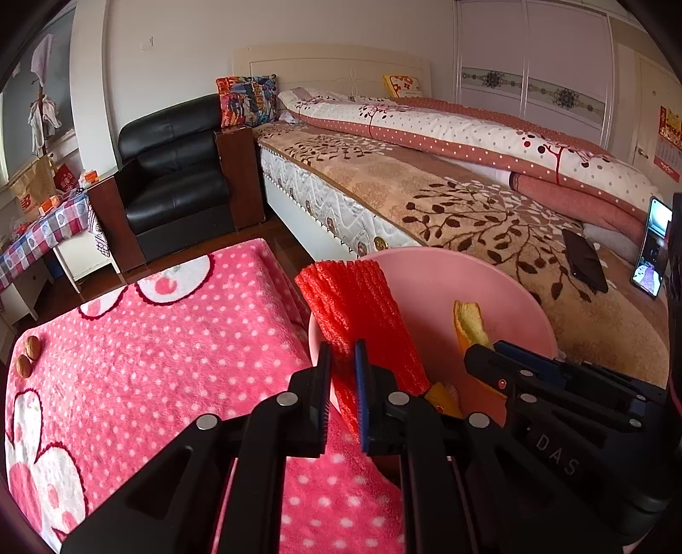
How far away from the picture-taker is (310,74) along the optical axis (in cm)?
146.5

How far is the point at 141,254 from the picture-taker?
1105 millimetres

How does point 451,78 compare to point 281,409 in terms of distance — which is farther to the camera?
point 451,78

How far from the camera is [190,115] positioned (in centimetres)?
121.8

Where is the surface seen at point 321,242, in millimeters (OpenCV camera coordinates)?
(-70, -126, 863)

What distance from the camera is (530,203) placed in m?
0.425

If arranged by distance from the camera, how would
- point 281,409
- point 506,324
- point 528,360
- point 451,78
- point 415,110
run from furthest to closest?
point 451,78, point 415,110, point 506,324, point 528,360, point 281,409

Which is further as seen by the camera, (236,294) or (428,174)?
(428,174)

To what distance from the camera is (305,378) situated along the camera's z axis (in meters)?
0.096

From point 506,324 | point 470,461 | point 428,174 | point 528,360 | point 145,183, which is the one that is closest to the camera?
point 470,461

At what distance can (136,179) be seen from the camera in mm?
1082

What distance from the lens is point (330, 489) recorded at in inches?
5.22

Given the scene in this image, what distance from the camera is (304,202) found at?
856mm

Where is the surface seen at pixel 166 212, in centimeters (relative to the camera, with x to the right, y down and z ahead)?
(-86.6, -33.8, 105.0)

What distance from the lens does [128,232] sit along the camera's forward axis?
992mm

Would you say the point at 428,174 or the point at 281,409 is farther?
the point at 428,174

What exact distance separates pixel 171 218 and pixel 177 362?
1177 mm

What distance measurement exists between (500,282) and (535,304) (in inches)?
2.09

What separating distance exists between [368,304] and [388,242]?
0.405m

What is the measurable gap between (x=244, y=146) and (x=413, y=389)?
131.3cm

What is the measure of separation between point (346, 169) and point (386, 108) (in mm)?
374

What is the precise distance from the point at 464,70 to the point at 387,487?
3.371 m

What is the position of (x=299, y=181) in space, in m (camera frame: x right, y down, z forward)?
(-0.149, -0.341, 0.853)
